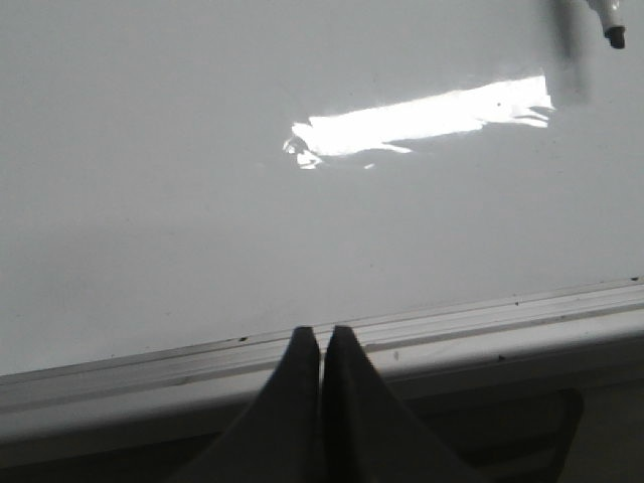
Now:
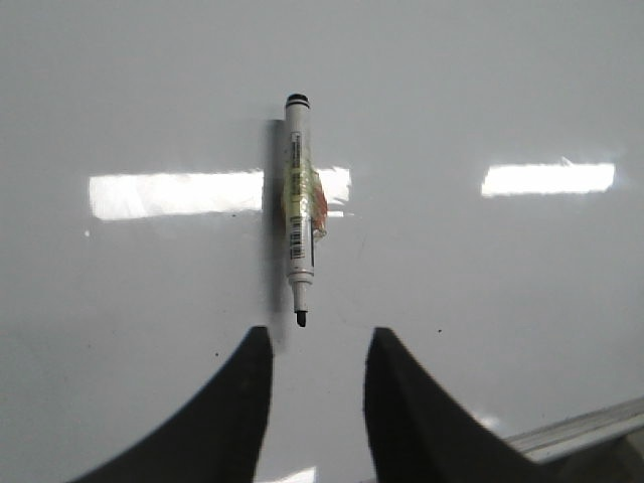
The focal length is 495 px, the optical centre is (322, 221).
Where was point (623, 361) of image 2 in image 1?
out of view
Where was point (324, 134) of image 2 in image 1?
out of view
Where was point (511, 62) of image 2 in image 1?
out of view
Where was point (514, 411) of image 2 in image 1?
out of view
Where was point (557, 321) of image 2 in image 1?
out of view
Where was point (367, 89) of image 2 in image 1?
out of view
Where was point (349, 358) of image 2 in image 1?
out of view
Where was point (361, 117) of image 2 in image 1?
out of view
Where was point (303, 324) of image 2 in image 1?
[621, 45]
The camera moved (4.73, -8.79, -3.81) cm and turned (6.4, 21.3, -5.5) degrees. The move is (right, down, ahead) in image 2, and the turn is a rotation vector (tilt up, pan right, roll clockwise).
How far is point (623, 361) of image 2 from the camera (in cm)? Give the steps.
In image 1: out of view, so can't triangulate
Depth by eye ≈ 36.7 cm
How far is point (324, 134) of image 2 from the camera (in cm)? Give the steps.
In image 1: out of view, so can't triangulate
Depth by eye ≈ 30.8 cm
